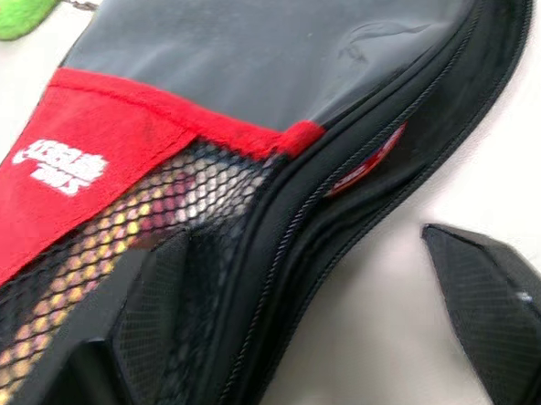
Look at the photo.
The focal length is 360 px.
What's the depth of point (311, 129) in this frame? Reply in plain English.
It's roughly 0.09 m from the lens.

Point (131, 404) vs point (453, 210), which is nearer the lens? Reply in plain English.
Point (131, 404) is nearer the lens.

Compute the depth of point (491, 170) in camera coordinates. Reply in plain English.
The depth is 0.11 m.

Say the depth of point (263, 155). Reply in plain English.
Maybe 0.09 m.

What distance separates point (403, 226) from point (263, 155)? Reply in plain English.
Close to 0.05 m.

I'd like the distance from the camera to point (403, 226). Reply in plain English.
Approximately 0.11 m.

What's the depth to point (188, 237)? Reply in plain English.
Maybe 0.10 m.

